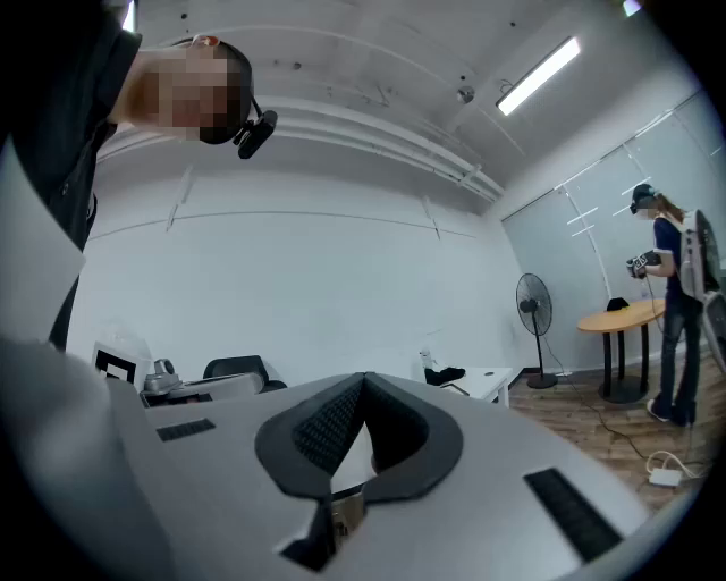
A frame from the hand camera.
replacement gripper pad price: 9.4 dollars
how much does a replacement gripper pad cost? it costs 9.4 dollars.
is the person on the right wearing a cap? yes, they have a dark cap on.
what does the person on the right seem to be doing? holding and handling a device
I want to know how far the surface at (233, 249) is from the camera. Roughly 100 cm.
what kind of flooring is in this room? wood-look planks
